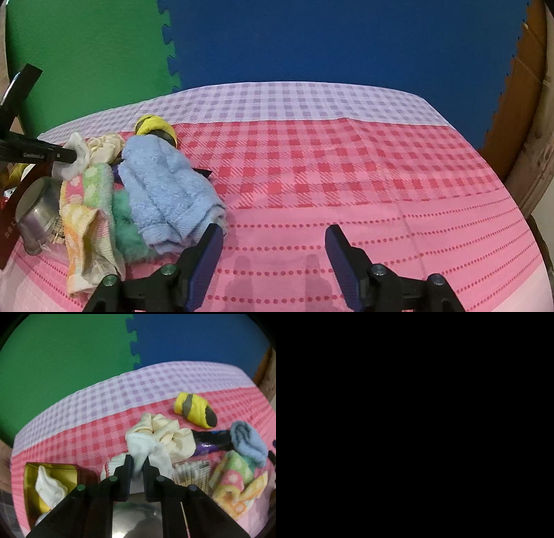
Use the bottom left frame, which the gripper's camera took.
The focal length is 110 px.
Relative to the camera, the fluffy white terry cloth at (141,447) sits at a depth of 12.0cm.
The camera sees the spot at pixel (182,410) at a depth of 18.1cm.
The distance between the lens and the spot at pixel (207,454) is 14.8cm.
